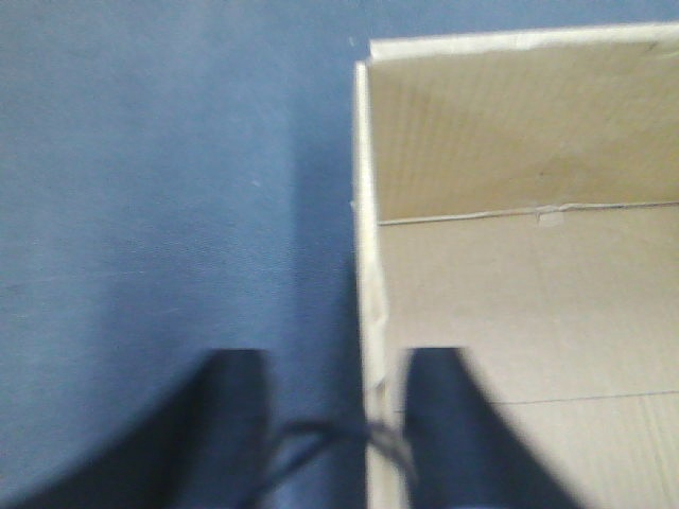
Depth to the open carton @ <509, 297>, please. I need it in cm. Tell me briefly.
Close to 37.2 cm.
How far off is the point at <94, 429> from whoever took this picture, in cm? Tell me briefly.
Around 38.4 cm.
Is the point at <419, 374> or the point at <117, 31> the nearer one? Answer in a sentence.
The point at <419, 374> is closest.
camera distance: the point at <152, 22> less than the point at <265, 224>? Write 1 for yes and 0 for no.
0
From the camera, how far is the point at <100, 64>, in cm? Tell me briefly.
Roughly 52.7 cm.
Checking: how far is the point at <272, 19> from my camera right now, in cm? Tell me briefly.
54.2 cm from the camera.
